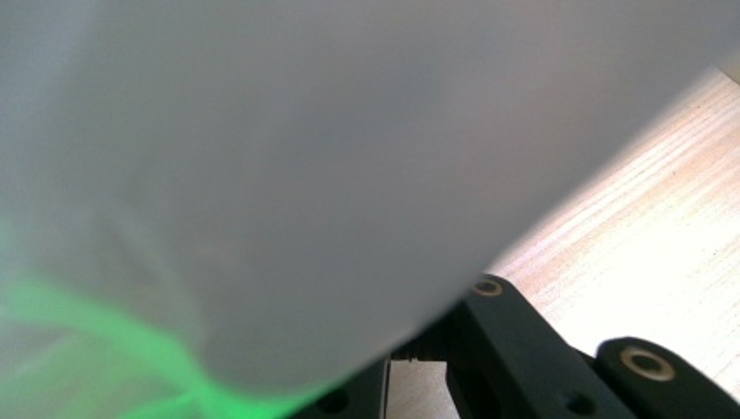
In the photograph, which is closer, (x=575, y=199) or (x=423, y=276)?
(x=423, y=276)

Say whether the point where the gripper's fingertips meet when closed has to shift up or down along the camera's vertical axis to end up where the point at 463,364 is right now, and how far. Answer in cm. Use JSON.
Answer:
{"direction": "down", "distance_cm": 2.0}

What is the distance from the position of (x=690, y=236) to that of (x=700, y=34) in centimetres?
10.6

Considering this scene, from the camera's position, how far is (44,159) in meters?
0.13

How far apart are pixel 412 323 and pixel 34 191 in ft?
0.42

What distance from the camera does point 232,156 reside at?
0.439ft

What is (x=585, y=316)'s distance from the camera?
119mm

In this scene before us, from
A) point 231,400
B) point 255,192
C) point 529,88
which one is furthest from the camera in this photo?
point 529,88

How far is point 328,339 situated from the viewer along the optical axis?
90 mm

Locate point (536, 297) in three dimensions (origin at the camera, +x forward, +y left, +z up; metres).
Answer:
(0.121, -0.053, -0.028)

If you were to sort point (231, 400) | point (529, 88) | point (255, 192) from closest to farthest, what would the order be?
point (231, 400) < point (255, 192) < point (529, 88)

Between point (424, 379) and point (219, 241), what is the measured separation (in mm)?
70

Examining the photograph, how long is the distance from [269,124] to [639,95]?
15.5 centimetres

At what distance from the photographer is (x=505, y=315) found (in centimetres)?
6.5

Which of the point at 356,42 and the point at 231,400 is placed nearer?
the point at 231,400

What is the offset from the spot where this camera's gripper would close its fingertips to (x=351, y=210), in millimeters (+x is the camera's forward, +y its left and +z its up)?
(3, 15, 7)

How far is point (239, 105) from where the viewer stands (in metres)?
0.15

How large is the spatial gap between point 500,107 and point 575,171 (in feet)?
0.12

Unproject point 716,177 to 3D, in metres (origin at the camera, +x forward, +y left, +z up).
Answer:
(0.145, -0.133, 0.013)

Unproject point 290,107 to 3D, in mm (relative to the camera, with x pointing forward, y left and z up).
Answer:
(147, 31, 40)

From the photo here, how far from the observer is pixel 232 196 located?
0.12m

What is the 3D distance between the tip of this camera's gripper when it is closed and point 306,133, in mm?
56

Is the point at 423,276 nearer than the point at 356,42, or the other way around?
the point at 423,276

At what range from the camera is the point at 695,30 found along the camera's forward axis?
173 millimetres

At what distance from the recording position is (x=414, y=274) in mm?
98

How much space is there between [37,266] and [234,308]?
0.205 ft

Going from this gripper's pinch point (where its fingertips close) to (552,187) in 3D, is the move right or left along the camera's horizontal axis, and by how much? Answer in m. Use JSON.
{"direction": "right", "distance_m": 0.051}
